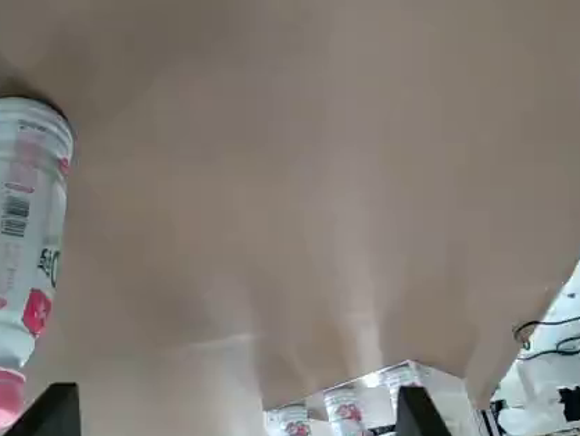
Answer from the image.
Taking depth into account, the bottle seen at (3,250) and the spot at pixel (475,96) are 13.5 inches apart.
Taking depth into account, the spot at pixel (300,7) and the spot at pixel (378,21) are 2.1 inches apart.
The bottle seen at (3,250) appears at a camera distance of 11.3 inches.
